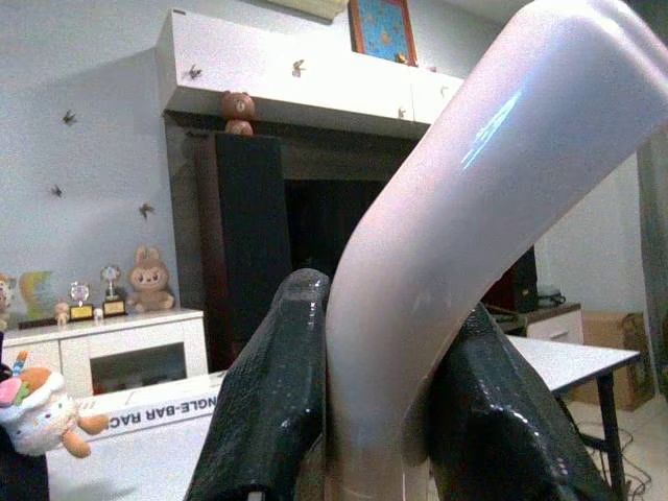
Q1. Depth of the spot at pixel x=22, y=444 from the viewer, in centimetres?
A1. Around 44.2 cm.

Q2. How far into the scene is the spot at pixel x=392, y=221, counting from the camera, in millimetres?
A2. Approximately 62 mm.

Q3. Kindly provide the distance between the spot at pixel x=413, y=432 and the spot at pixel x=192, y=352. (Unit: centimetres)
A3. Roughly 118.6 cm in a straight line.

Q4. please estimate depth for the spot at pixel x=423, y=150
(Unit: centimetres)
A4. Roughly 6.4 cm.

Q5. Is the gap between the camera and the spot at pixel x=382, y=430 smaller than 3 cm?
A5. No.

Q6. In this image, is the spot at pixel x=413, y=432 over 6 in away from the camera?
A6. No.

